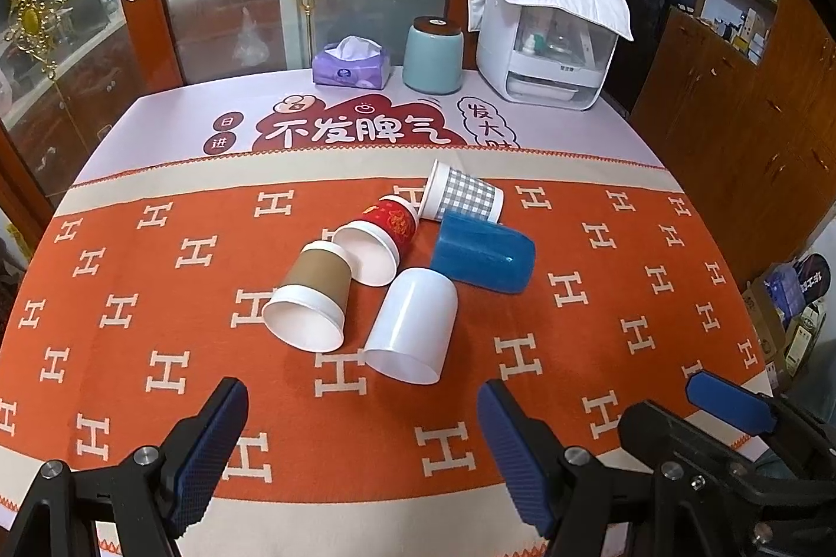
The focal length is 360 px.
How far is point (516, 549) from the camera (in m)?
0.234
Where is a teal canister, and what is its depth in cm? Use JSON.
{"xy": [433, 39], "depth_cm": 52.9}
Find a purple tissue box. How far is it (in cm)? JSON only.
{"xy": [365, 74], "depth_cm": 60.4}
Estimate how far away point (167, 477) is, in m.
0.070
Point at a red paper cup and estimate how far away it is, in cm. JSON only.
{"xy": [374, 239], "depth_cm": 33.6}
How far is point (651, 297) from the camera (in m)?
0.376
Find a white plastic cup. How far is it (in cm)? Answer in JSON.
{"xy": [407, 343], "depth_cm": 28.7}
